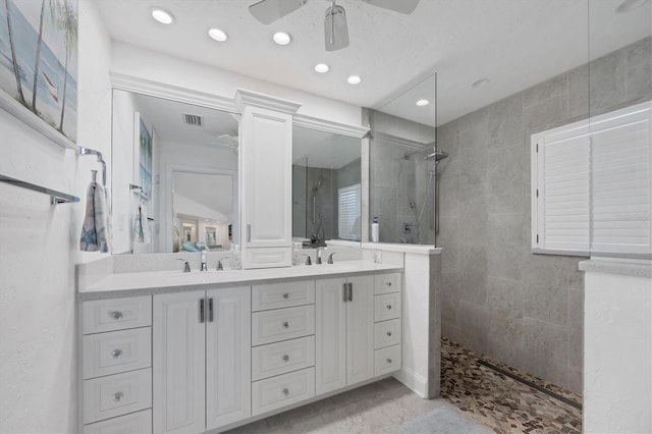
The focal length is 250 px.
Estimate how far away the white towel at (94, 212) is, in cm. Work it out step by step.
Edges: (94, 181), (94, 252)
Physical size ≈ 34.8 cm
Size in the image = 252 − 181 = 71 px
Depth = focal length × physical size / size in the image = 250 × 34.8 / 71 = 122.5 cm
